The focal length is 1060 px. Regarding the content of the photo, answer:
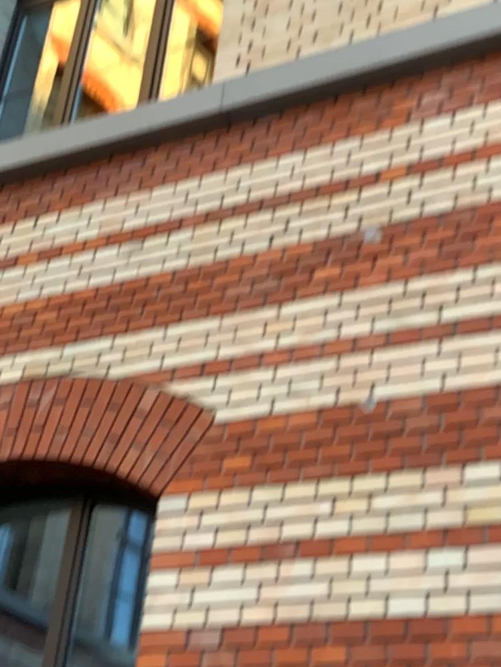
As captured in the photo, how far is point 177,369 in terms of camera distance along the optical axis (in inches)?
166

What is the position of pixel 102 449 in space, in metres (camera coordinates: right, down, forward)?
(-0.59, 0.46, 4.21)

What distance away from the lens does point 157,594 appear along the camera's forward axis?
3717 mm

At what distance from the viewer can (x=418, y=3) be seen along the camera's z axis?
15.6 feet

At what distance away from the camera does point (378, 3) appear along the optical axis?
4.83 metres

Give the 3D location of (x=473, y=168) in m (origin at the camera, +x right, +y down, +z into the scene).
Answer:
(0.86, -0.64, 4.08)

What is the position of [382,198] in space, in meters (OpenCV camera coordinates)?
(0.53, -0.54, 4.21)

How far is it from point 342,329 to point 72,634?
5.25 feet

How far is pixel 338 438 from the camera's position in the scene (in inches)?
146

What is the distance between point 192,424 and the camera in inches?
159

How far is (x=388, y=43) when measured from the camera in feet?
14.8

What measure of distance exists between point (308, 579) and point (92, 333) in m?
1.57

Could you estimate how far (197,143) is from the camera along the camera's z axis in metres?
4.85

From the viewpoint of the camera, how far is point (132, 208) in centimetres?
483
